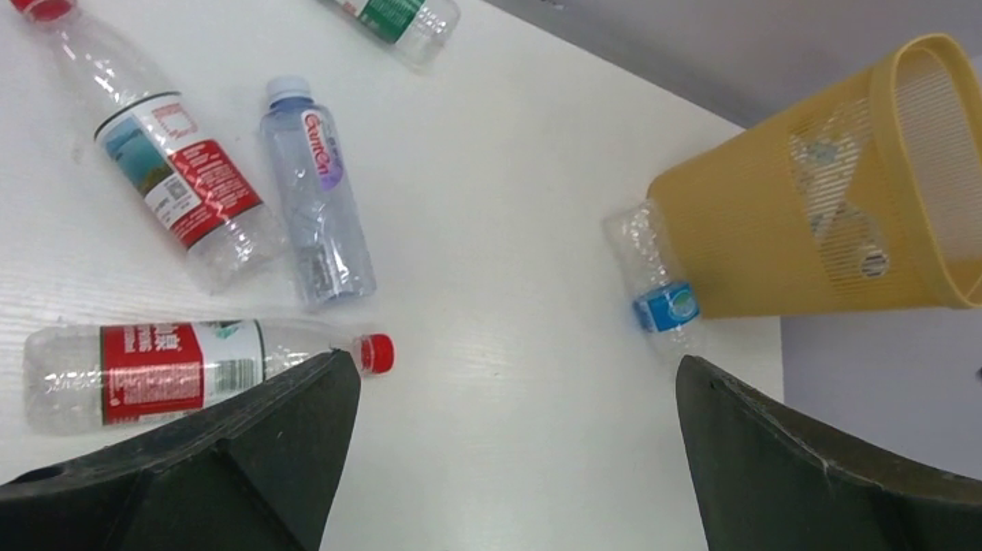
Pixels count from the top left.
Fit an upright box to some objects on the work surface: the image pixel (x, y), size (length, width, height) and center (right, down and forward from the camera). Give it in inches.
clear plastic bottle: [331, 256], [6.9, 1.8, 2.2], [-5.6, -2.5, 18.8] in

